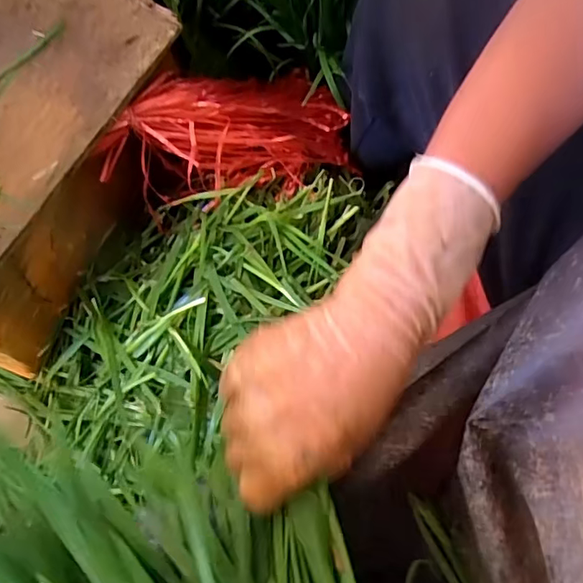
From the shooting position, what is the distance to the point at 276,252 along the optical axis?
55.5 centimetres

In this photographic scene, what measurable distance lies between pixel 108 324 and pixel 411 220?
454 mm

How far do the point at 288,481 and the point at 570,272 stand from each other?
6.54 inches

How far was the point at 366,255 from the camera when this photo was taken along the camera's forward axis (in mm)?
293

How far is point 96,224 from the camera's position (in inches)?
31.25

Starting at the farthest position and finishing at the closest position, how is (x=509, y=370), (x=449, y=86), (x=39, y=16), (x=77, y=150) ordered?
(x=39, y=16) → (x=77, y=150) → (x=449, y=86) → (x=509, y=370)

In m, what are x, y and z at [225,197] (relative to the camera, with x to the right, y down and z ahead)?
(-0.078, -0.112, 0.632)

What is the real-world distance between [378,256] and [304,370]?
0.238ft

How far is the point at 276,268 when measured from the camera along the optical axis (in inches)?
21.62

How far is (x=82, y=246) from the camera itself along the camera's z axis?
0.686 m

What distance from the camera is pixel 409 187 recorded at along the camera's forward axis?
0.298 meters

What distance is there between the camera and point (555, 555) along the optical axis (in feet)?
0.767

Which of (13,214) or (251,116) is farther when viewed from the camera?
(251,116)

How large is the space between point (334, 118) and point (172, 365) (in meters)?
0.387

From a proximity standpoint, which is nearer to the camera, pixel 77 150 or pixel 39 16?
pixel 77 150

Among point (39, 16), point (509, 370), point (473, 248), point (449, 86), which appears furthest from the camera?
point (39, 16)

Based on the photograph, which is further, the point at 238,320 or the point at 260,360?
the point at 238,320

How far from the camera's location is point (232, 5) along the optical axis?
0.692m

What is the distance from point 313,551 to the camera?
0.839ft

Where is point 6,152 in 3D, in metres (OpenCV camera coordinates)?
(-0.311, -0.152, 0.581)

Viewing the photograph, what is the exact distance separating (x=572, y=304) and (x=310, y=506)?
0.157m

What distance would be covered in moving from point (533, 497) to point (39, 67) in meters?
0.649

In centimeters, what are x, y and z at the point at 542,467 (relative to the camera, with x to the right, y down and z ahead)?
(12.1, 8.5, 25.8)
